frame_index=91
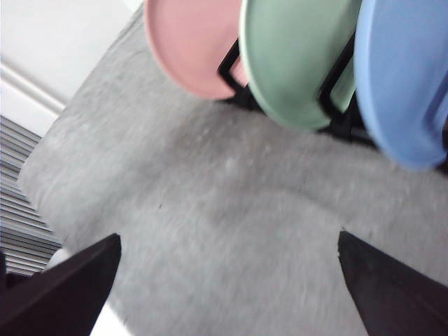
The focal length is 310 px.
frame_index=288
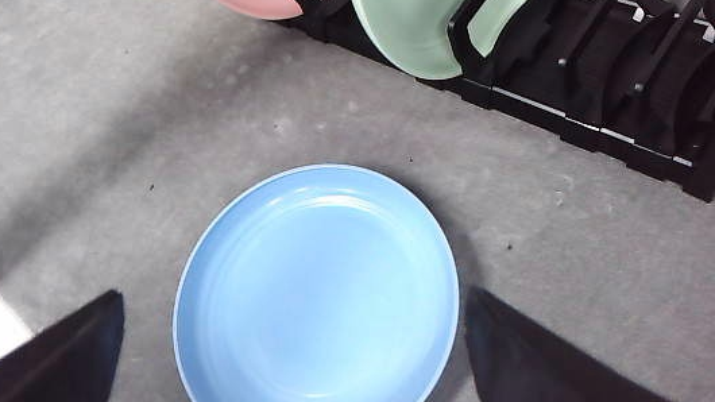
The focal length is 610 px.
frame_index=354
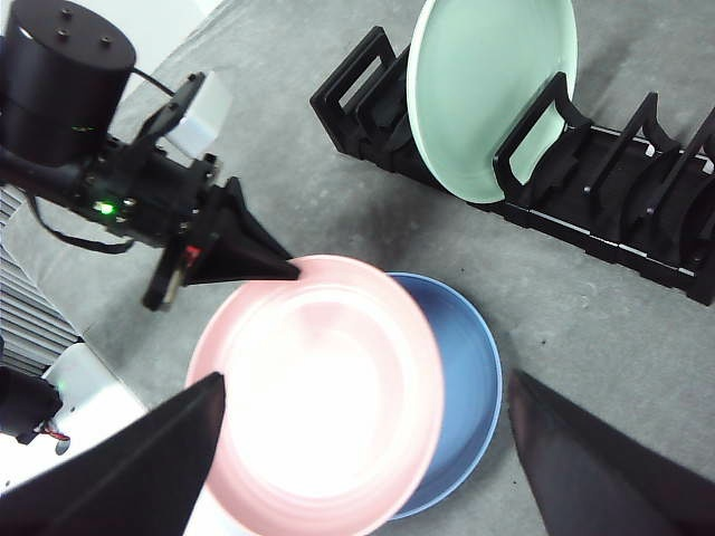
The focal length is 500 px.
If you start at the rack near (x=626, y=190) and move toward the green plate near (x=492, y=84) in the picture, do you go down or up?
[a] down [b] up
[b] up
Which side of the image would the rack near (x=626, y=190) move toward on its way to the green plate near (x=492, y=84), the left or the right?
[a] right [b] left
[b] left
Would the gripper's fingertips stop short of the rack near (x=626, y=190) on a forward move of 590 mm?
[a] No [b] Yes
[a] No
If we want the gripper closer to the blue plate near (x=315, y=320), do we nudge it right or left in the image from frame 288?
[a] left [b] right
[b] right
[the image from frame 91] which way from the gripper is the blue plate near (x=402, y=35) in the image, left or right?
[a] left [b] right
[b] right
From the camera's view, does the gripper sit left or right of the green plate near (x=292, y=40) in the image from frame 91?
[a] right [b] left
[b] left
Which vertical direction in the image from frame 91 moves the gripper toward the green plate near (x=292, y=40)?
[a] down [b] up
[b] up
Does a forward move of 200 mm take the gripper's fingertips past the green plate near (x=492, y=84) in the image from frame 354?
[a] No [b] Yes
[a] No
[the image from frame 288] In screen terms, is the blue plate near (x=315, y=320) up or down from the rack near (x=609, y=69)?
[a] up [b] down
[b] down
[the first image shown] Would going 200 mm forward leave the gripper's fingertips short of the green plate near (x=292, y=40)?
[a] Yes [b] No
[a] Yes
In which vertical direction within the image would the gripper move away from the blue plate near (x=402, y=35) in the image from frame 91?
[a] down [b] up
[a] down
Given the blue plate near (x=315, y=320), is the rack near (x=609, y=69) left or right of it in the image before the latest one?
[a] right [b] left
[a] right
